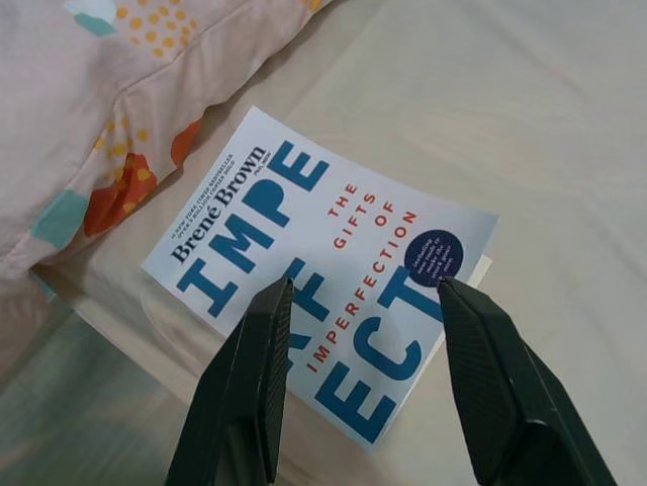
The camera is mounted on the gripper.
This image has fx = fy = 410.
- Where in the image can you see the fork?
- fork not found
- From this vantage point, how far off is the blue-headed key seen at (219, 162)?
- no blue-headed key visible
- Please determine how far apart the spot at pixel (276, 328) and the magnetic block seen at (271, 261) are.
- no magnetic block in view
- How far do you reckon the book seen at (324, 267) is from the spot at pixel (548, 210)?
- 0.168 meters
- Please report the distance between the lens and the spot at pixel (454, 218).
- 0.234 meters
